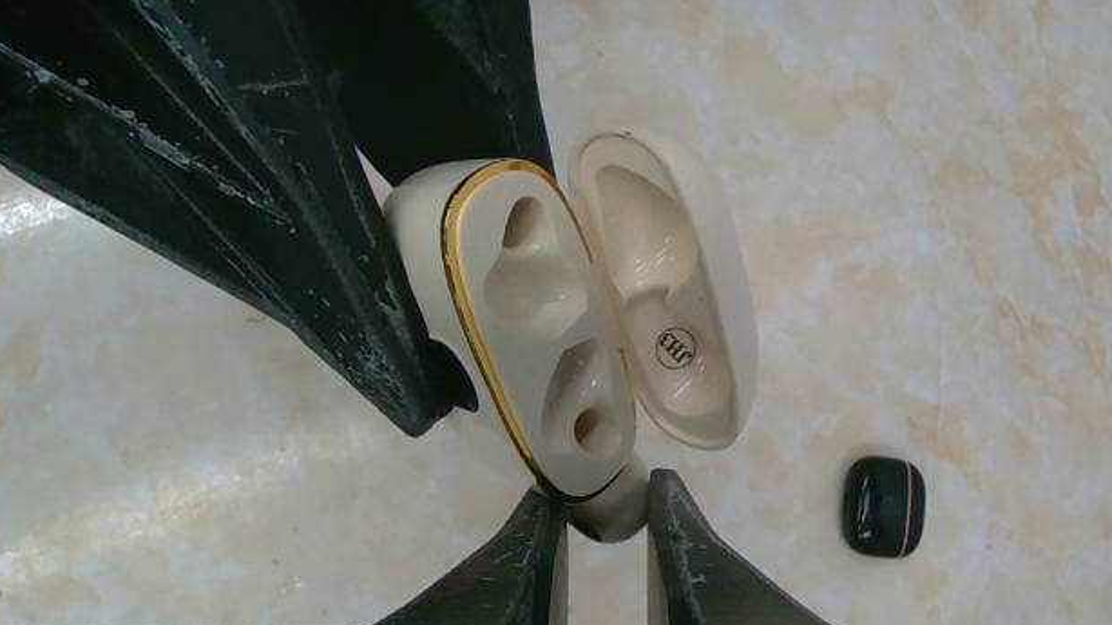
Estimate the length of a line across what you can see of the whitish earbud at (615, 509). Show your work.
Actual span ~ 1.4 cm
Edges: (585, 533), (648, 484)
Apparent span = sqrt((648 - 585)**2 + (533 - 484)**2) = 80 px
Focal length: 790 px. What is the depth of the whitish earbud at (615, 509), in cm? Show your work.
Distance = focal length * actual span / apparent span = 790 * 1.4 / 80 = 13.8 cm
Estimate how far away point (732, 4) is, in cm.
43.5
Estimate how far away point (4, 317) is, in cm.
32.3
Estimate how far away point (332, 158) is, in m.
0.10
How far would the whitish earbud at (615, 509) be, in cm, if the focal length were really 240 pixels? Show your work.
Distance = focal length * actual span / apparent span = 240 * 1.4 / 80 = 4.2 cm
